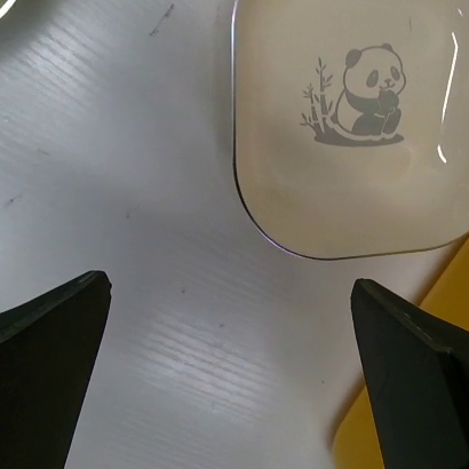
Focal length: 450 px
Turning the camera which way, left or right, would fail to move the panda motif toward the centre of the frame?
Left
If the cream plate at <384, 69> were slid sideways to the farther side edge of the photo, which edge would it reach, left or right?
Left
